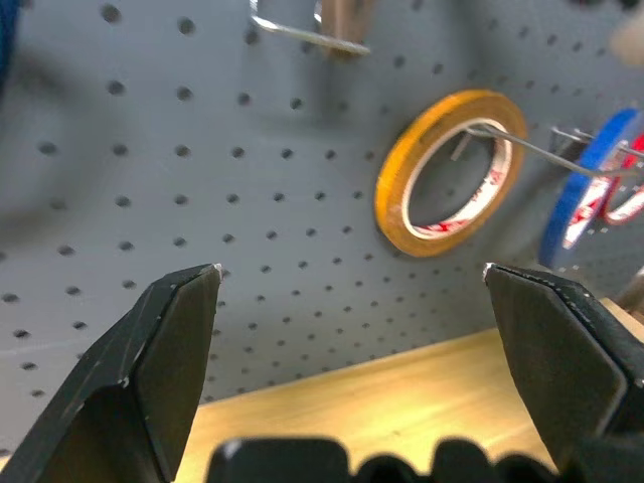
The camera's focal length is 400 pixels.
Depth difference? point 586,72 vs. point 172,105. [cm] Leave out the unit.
8.7
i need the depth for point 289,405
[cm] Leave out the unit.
30.6
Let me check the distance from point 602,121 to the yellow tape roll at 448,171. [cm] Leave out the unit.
13.5
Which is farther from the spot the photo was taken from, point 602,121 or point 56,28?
point 602,121
